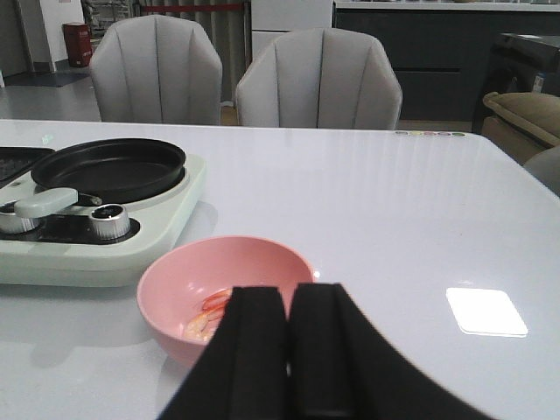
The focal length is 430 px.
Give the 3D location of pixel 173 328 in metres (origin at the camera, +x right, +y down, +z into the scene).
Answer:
(-0.081, 0.100, 0.338)

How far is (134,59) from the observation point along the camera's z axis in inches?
66.64

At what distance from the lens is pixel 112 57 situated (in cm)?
163.8

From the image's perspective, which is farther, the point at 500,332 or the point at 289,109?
the point at 289,109

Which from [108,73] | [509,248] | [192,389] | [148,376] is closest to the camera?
[192,389]

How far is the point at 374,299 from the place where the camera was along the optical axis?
40.3 centimetres

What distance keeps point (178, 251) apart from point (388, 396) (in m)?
0.314

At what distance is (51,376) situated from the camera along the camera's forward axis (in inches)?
12.64

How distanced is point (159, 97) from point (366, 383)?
1824 mm

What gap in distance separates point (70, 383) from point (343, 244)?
29.8 cm

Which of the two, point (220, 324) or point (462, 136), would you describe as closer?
point (220, 324)

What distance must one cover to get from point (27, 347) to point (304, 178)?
1.400ft

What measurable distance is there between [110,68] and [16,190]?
130.6 centimetres

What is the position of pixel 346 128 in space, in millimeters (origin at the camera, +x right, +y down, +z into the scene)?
(209, -218, 1313)

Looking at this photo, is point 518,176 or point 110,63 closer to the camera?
point 518,176

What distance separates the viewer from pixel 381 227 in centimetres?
52.8

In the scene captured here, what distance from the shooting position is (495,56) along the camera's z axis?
81.24 inches

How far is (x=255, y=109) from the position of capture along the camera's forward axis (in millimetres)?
1281

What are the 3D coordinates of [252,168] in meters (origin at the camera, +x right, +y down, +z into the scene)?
(-0.041, -0.051, 0.698)

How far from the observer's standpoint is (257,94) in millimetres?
1279

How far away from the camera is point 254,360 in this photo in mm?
82

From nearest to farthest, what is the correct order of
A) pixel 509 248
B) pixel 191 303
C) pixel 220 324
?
pixel 220 324, pixel 191 303, pixel 509 248

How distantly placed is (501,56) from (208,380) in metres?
2.301
